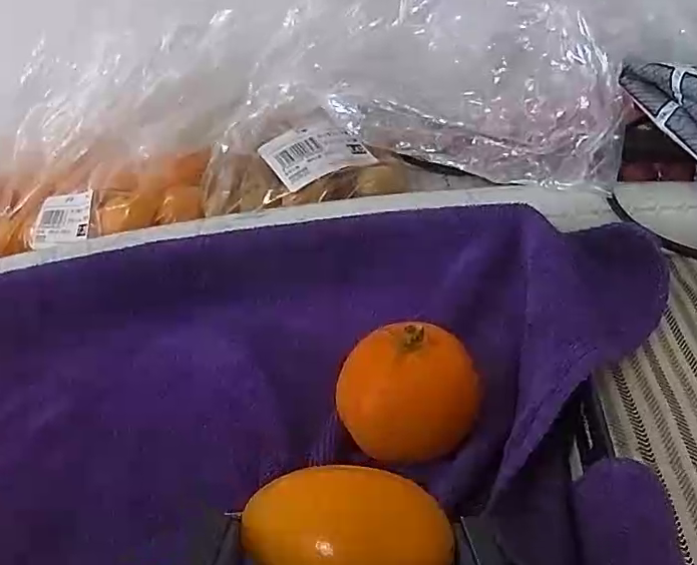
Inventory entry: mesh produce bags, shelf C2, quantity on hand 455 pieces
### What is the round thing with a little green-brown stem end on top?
It looks like an orange or a similar citrus fruit.

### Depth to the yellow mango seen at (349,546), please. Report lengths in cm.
9.7 centimeters.

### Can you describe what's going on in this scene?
A gripper at the bottom edge is at a smooth, yellow-orange oval object, with a round orange fruit just beyond it on a purple cloth. Behind the cloth are clear plastic bags, some with barcode labels and orange or tan contents. A patterned striped fabric shows on the right.

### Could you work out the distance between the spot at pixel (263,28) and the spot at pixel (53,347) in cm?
21.4 centimeters.

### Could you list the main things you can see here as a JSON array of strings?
["round orange citrus fruit", "smooth yellow-orange oval object", "purple cloth", "clear plastic bags", "white barcode labels", "striped patterned fabric", "dark gripper fingers"]

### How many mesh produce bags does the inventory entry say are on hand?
455 pieces

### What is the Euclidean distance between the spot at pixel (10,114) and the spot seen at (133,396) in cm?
29.3 centimeters.

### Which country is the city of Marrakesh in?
Marrakesh is in Morocco.

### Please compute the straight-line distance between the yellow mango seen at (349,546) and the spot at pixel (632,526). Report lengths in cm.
6.7 centimeters.

